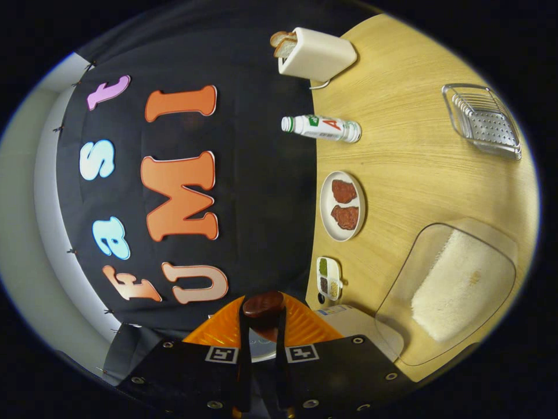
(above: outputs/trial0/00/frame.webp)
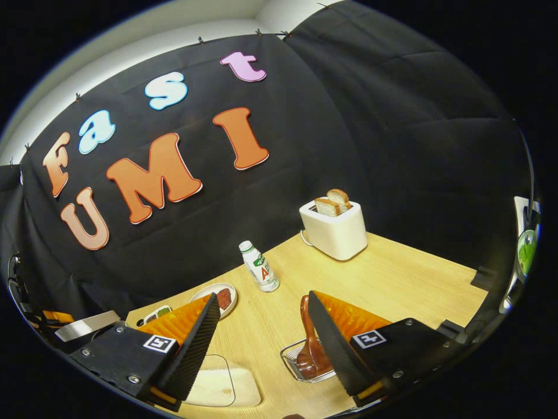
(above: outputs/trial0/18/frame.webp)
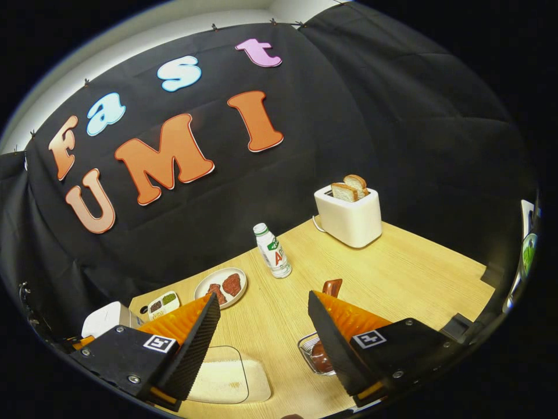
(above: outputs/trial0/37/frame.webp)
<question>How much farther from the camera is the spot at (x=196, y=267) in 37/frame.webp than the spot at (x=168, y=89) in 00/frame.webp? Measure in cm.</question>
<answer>32.3</answer>
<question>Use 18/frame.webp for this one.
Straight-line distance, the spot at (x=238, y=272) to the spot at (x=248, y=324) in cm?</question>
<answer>30.4</answer>
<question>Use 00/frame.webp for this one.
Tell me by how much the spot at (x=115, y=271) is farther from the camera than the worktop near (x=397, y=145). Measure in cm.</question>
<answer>33.1</answer>
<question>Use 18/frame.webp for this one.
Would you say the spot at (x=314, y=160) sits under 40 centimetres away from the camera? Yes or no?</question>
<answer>no</answer>
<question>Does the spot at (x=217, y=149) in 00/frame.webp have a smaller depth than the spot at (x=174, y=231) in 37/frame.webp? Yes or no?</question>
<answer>yes</answer>
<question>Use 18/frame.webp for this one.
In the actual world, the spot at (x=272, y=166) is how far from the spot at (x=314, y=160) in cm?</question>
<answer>19.5</answer>
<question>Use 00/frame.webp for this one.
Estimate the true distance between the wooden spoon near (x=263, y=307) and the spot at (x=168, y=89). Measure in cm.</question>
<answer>79.7</answer>
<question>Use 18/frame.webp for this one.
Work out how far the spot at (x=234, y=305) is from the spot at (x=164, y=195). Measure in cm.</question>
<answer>54.6</answer>
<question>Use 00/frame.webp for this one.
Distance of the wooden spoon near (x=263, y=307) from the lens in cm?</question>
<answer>10.8</answer>
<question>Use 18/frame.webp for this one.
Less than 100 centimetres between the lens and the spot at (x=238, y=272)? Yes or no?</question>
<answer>yes</answer>
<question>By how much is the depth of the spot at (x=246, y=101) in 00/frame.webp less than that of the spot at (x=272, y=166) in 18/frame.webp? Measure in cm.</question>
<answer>18.6</answer>
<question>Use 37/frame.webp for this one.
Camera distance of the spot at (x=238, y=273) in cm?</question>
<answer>58.7</answer>
